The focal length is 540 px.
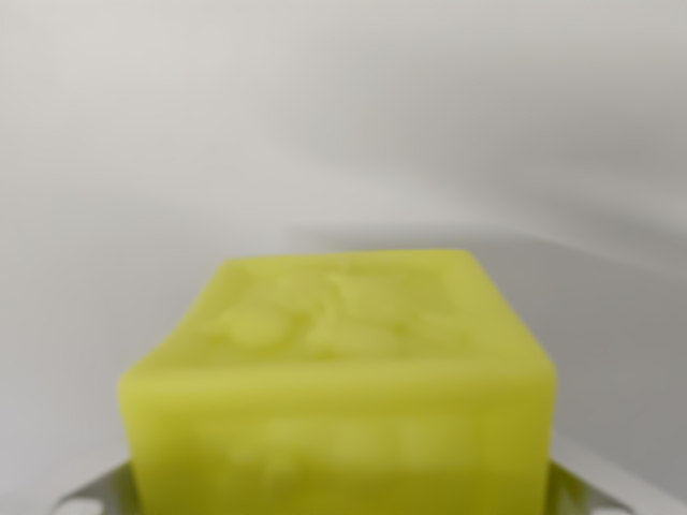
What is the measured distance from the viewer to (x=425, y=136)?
0.146m

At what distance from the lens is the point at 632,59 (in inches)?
5.51

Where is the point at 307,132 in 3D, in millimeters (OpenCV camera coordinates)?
(-12, -34, 145)

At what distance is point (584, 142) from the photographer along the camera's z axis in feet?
0.479

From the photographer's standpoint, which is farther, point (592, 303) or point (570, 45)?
point (592, 303)

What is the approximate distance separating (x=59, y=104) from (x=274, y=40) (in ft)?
0.194

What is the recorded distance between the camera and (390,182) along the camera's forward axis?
0.490ft

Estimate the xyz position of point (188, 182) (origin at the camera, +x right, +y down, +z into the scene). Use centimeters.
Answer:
(-4.5, -2.1, 14.9)

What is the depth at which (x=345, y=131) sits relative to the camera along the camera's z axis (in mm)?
145

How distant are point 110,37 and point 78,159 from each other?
3.3 centimetres

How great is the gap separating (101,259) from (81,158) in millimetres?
28

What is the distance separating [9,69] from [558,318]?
0.165 meters

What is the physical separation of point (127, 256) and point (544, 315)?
122 mm

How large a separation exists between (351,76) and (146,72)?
2.08 inches

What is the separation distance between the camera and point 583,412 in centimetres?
17.0

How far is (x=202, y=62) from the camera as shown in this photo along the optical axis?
0.140 metres

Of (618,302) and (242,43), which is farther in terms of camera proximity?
(618,302)

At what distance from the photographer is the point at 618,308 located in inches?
6.29

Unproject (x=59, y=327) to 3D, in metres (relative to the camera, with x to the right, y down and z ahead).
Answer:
(-0.087, 0.020, 0.162)

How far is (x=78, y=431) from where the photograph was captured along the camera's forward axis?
172 mm
